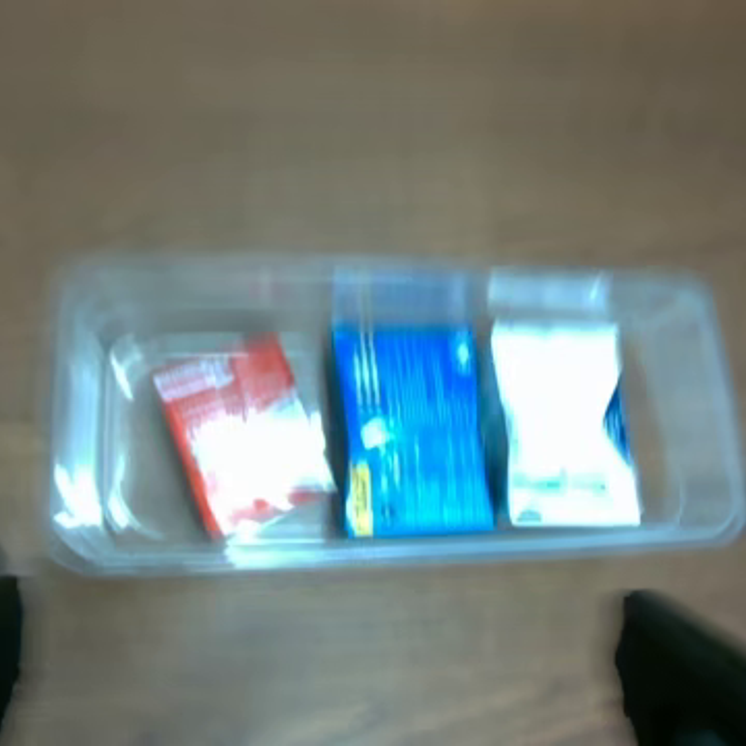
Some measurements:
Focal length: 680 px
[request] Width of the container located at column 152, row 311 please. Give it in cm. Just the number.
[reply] 18.2
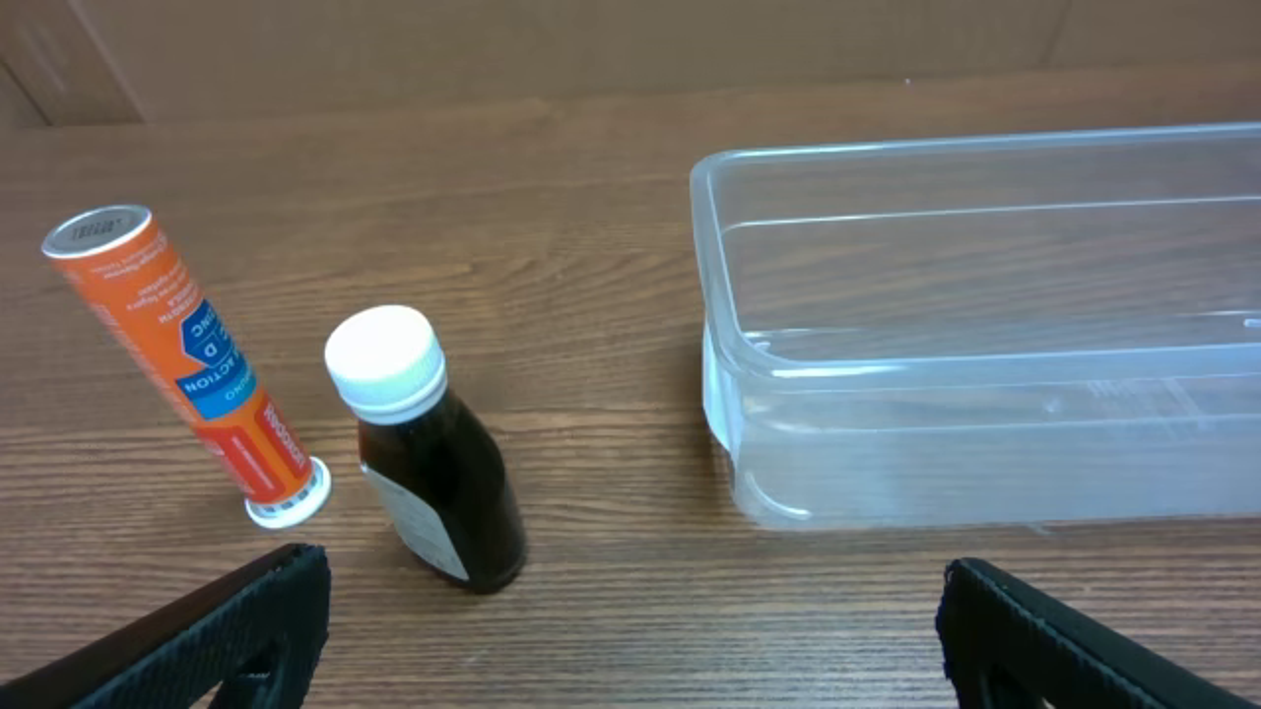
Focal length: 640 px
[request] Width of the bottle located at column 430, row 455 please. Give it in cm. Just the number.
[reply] 3.8
